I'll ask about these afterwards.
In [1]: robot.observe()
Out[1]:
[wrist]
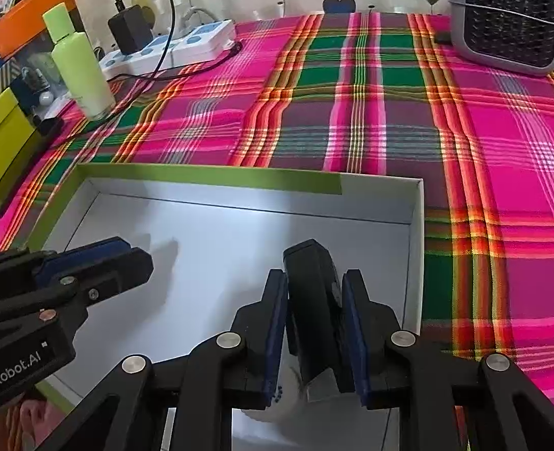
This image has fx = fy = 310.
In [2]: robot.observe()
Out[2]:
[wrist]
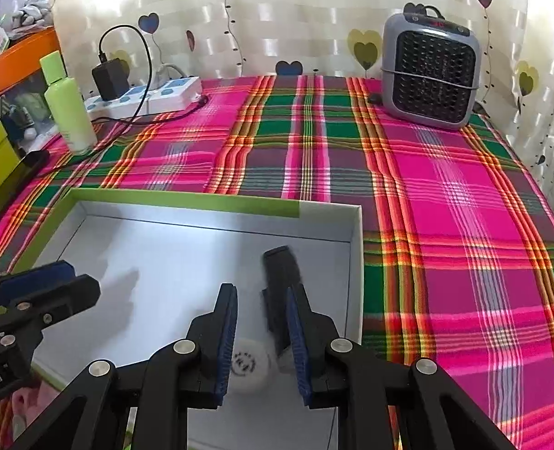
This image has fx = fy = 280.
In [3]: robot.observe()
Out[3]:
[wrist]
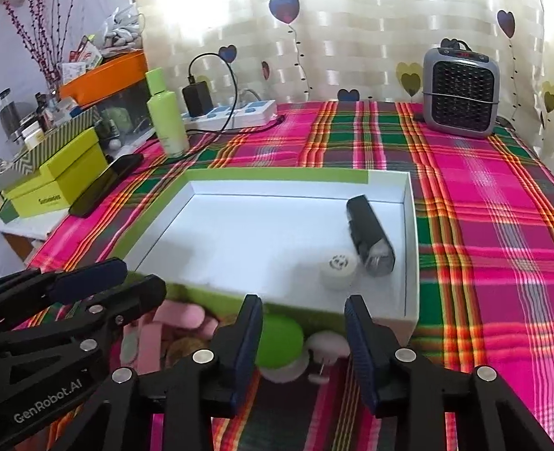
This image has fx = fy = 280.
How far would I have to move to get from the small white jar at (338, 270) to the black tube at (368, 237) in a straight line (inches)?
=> 1.3 inches.
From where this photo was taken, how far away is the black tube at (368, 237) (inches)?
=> 7.3 inches.
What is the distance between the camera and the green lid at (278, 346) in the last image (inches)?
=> 5.4 inches.
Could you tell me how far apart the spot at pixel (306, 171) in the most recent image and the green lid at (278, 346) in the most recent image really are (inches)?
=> 6.5 inches.
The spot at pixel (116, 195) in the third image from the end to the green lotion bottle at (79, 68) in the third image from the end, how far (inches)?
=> 7.3 inches.
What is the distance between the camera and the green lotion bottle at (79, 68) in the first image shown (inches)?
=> 10.6 inches.
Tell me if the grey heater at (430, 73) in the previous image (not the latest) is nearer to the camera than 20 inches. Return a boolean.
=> True
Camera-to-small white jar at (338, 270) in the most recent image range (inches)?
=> 7.1 inches.
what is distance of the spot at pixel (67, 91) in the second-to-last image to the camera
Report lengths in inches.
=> 9.9 inches.
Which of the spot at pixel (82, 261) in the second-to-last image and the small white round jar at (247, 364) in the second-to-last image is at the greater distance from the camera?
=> The spot at pixel (82, 261) in the second-to-last image.
